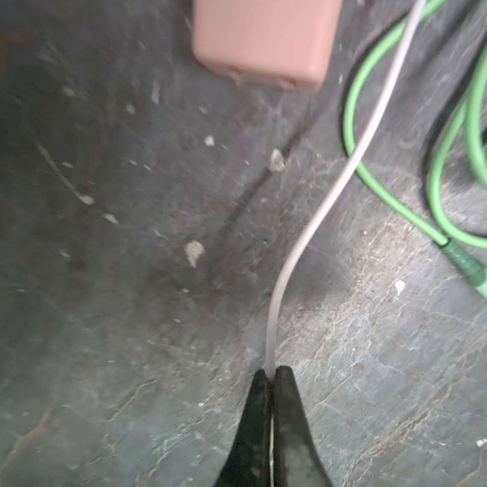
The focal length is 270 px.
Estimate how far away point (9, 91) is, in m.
0.109
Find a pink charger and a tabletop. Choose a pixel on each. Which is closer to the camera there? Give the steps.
Pink charger: pixel (264, 38), depth ≈ 7.7 cm
Tabletop: pixel (95, 295), depth ≈ 13.0 cm
Comparison: 7.7 < 13.0
Answer: pink charger
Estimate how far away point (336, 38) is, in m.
0.095
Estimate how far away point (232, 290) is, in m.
0.123
